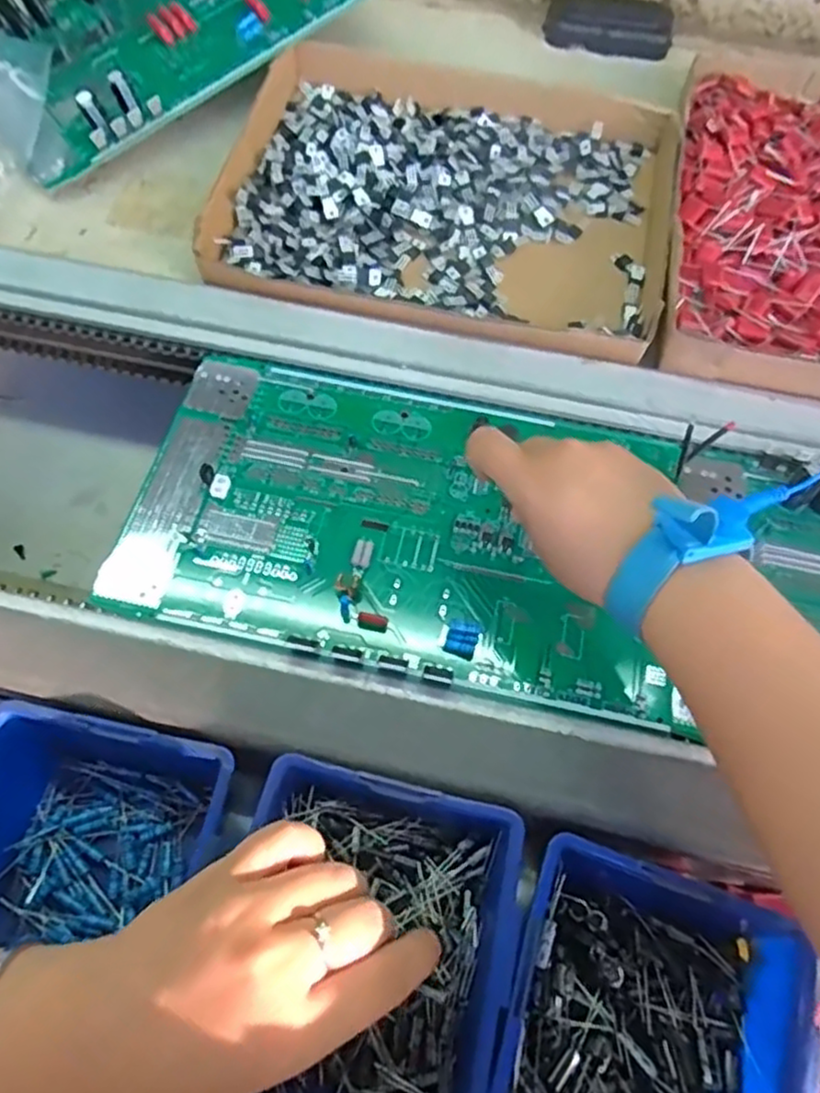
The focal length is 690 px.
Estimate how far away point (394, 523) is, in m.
0.392
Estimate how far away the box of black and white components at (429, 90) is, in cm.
50.2
